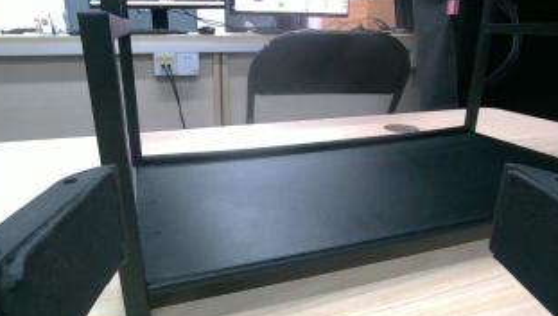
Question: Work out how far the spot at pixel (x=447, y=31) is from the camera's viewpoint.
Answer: About 147.6 cm.

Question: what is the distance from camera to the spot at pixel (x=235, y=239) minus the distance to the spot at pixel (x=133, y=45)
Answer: Roughly -119.5 cm.

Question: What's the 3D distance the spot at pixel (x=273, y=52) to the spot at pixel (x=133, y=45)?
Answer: Somewhere around 69.3 cm.

